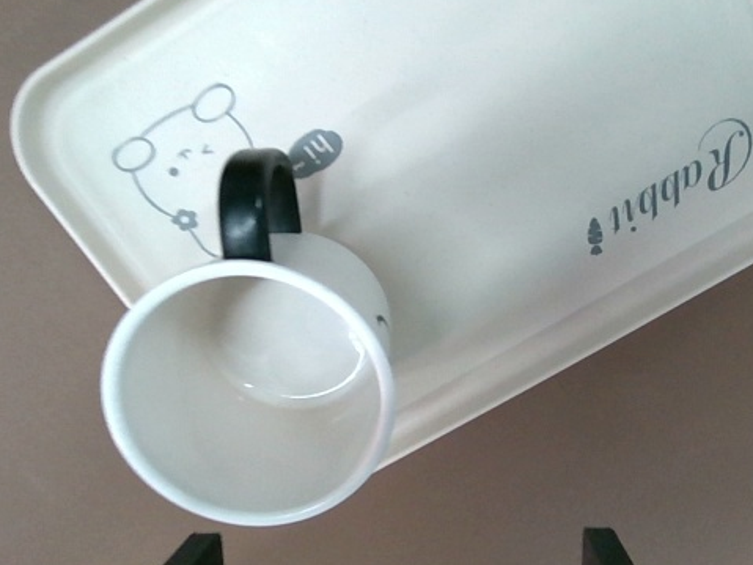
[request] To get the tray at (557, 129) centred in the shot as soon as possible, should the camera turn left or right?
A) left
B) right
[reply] B
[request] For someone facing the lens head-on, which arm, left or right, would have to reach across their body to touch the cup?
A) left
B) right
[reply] A
